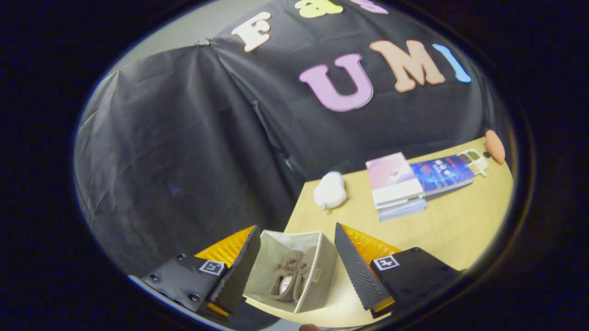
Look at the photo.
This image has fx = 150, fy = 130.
From this vantage point, how far off is the spot at pixel (245, 92)? (Unit: millimeters) Number only.
659
Point to the open storage box.
(322, 271)
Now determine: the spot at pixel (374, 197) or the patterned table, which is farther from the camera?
not visible
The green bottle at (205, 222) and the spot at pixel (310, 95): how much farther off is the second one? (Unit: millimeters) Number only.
green bottle not visible
